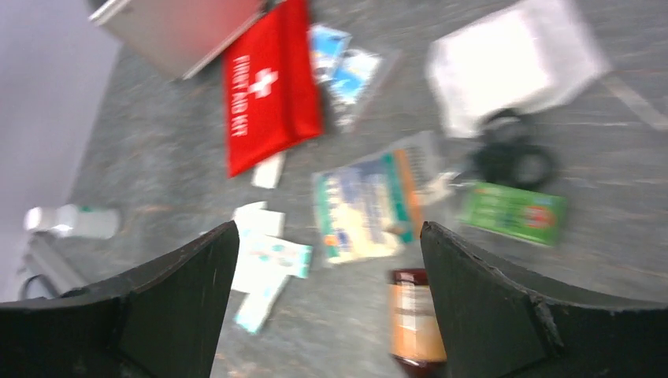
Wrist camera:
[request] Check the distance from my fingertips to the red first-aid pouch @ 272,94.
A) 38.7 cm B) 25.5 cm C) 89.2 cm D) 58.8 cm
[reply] B)
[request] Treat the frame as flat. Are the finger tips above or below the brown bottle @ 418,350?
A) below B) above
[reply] B)
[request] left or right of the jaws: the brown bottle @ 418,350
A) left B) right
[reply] B)
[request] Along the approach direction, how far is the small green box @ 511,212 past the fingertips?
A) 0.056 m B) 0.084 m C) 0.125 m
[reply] A)
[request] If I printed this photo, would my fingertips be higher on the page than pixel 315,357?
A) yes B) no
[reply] A)
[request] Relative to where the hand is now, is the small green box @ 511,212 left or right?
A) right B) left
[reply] A)
